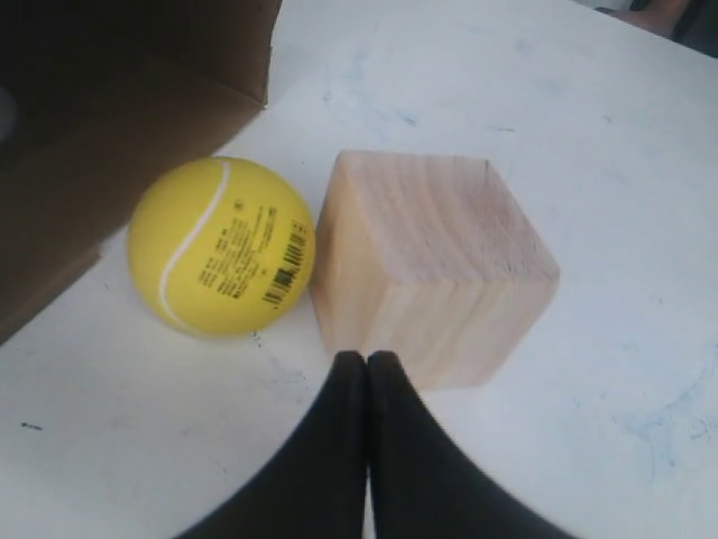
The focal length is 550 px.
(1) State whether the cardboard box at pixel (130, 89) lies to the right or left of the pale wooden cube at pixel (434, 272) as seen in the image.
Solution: left
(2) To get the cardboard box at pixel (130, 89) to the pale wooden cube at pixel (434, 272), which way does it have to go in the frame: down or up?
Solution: down
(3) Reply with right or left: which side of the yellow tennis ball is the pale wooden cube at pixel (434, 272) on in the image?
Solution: right
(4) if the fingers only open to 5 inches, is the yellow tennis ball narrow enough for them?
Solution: yes
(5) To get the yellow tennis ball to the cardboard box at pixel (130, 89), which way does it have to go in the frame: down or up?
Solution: up
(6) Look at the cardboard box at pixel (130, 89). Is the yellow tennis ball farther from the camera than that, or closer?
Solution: closer
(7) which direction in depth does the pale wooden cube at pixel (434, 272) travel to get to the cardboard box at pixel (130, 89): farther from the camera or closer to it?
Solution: farther
